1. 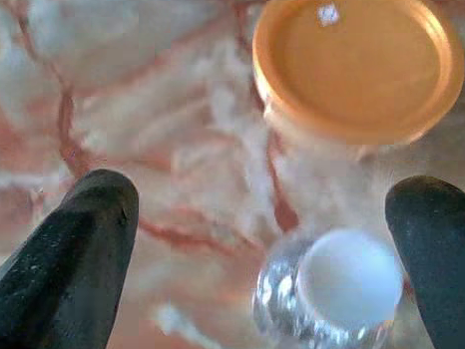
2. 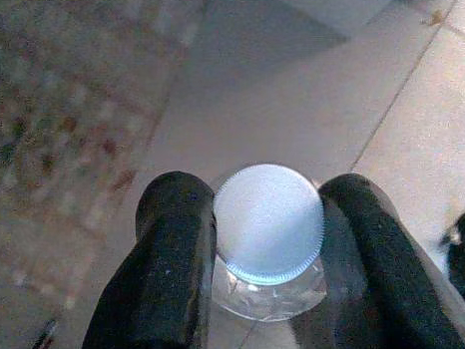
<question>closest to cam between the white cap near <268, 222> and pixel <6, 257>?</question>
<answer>the white cap near <268, 222></answer>
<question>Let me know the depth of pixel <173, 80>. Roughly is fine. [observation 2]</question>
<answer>645 millimeters</answer>
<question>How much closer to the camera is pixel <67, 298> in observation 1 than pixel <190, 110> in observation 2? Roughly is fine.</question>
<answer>589 millimeters</answer>
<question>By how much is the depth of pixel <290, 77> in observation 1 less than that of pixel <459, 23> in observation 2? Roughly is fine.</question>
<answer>340 millimeters</answer>
